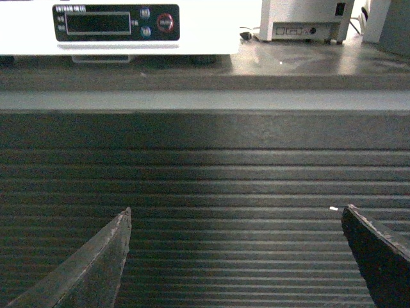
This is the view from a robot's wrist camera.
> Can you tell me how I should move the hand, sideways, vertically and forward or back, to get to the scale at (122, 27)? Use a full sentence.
Using the gripper's own axes, the move from the fingertips to the scale at (122, 27) is 113 millimeters to the left, 54 millimeters up and 251 millimeters forward.
